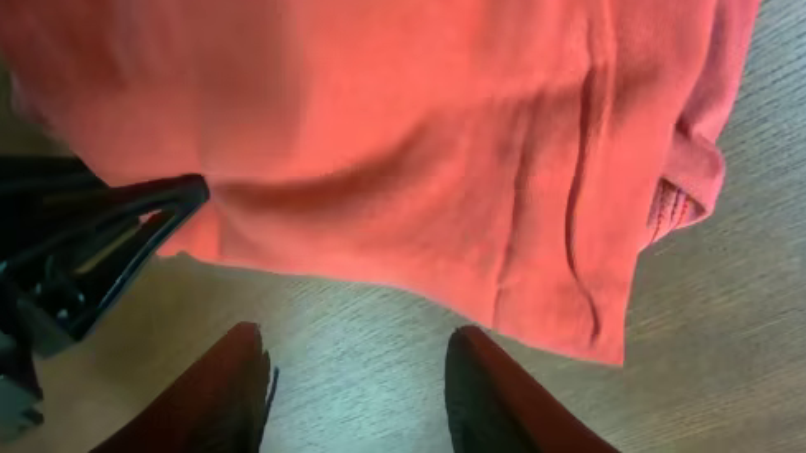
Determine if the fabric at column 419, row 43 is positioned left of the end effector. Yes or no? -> No.
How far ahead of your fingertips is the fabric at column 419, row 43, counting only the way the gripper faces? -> About 11.3 centimeters along the axis.
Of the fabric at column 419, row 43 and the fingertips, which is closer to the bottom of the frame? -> The fingertips are closer to the bottom edge than the fabric at column 419, row 43.
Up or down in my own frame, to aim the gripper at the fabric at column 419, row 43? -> Move up.
